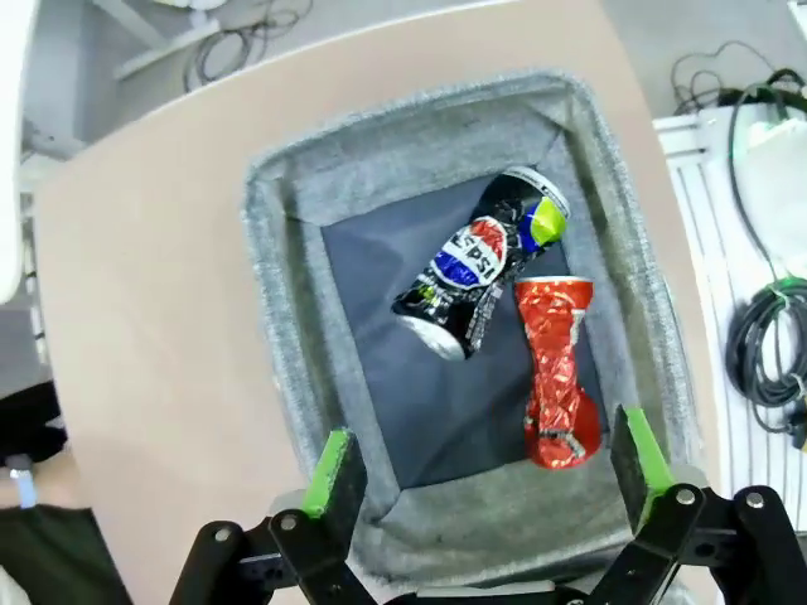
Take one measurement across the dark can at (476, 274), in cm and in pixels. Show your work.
Real span ≈ 12.9 cm
Opposite edges: (424, 339), (551, 183)
Span in the image = sqrt((551 - 424)^2 + (339 - 183)^2) = 201 px
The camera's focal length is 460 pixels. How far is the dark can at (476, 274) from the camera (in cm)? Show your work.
Distance from the camera = focal length * real span / span in the image = 460 * 12.9 / 201 = 29.5 cm
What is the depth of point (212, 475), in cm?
34.7
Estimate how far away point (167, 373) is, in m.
0.348
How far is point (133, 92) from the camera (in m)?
1.253
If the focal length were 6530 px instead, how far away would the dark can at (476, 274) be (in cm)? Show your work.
Distance from the camera = focal length * real span / span in the image = 6530 * 12.9 / 201 = 419.1 cm
